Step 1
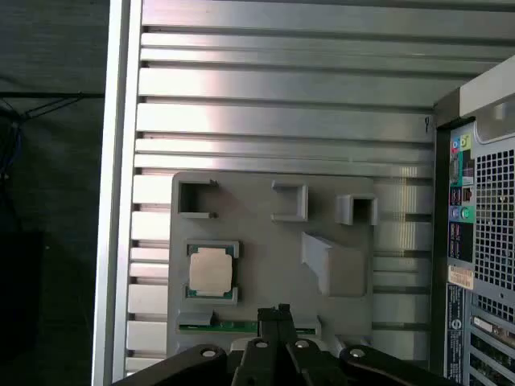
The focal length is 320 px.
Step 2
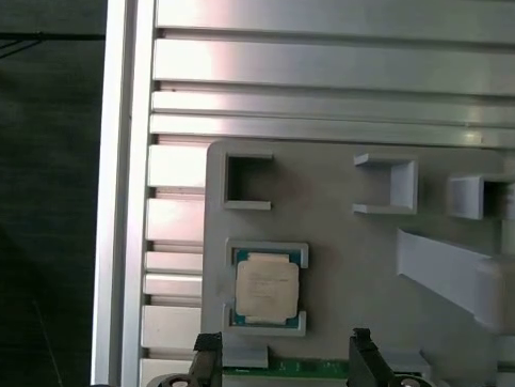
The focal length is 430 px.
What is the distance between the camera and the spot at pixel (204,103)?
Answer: 31.7 centimetres
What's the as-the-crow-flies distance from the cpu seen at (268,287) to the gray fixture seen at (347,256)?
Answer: 6.3 centimetres
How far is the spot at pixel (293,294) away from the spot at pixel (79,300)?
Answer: 103.9 centimetres
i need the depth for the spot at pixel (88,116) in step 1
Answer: 122.4 centimetres
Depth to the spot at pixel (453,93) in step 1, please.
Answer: 30.5 centimetres
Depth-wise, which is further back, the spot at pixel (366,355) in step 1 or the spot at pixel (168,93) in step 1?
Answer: the spot at pixel (168,93) in step 1
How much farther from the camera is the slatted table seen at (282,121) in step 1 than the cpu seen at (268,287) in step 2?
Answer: 5.8 centimetres
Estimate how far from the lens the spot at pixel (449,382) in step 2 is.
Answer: 31.0 centimetres
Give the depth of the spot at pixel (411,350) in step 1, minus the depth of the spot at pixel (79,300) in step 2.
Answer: -82.5 centimetres
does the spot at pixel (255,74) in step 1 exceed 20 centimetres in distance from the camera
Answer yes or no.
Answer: yes
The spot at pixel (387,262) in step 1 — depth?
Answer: 34.7 centimetres
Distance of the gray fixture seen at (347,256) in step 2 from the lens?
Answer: 30.9 centimetres
